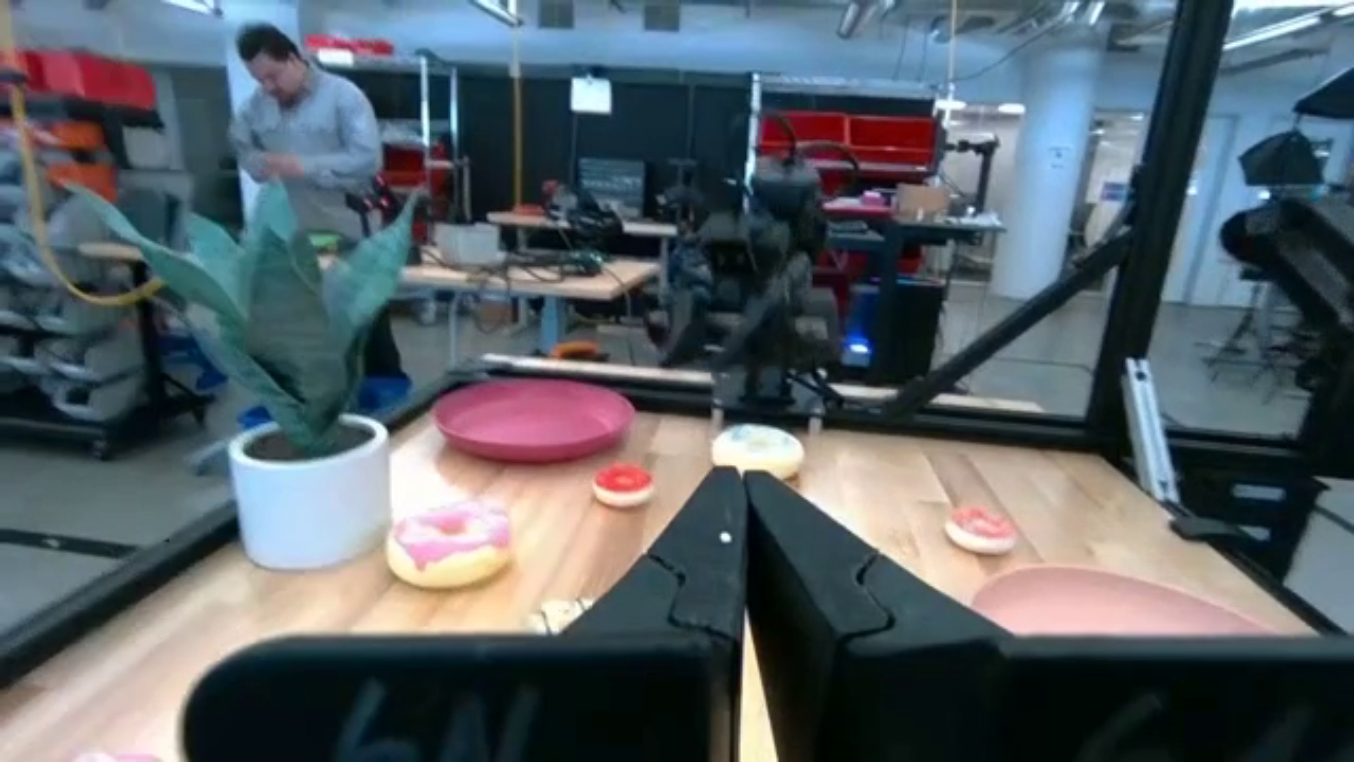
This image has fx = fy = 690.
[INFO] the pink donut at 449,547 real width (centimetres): 7.7
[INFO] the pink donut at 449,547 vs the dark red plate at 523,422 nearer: pink donut
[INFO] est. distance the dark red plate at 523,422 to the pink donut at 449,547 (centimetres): 27.6
